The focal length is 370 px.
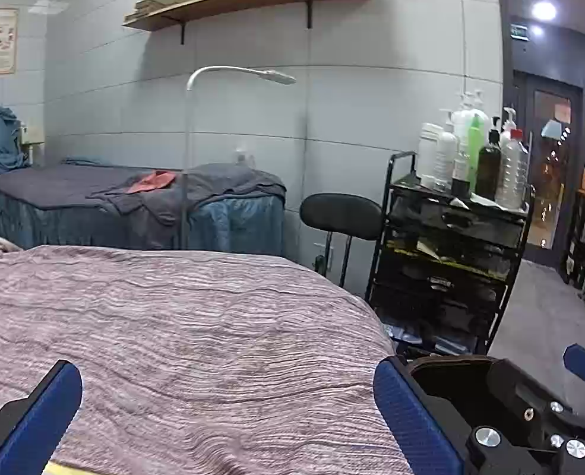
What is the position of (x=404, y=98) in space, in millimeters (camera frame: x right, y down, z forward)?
(408, -486, 1187)

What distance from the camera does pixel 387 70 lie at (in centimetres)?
118.9

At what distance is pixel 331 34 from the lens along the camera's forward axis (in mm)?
1245

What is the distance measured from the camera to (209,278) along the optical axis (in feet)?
1.629

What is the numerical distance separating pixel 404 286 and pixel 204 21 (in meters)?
1.465

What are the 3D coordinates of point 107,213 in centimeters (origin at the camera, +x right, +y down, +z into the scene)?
(-51.2, -7.3, 92.7)

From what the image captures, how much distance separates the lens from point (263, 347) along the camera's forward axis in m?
0.373

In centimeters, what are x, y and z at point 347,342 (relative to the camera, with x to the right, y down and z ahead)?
(6.1, 11.0, 37.8)

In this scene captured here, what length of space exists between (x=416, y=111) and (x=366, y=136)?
209 millimetres

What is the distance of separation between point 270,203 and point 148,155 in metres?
0.999

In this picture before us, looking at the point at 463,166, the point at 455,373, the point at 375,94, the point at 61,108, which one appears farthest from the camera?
the point at 61,108

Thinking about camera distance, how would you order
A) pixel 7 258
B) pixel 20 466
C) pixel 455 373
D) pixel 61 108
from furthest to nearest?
1. pixel 61 108
2. pixel 7 258
3. pixel 455 373
4. pixel 20 466

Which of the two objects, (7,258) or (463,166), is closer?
(7,258)

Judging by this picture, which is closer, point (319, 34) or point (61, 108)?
point (319, 34)

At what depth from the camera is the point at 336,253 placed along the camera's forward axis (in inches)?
52.72

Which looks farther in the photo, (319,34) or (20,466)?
(319,34)

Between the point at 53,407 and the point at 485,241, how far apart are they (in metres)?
0.819

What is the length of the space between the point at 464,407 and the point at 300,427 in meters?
0.339

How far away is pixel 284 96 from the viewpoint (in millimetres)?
1405

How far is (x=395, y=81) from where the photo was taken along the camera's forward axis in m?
1.185

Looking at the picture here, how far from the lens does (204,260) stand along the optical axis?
0.550 meters

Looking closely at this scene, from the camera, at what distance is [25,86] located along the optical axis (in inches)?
85.04

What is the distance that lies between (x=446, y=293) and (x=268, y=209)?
0.647m
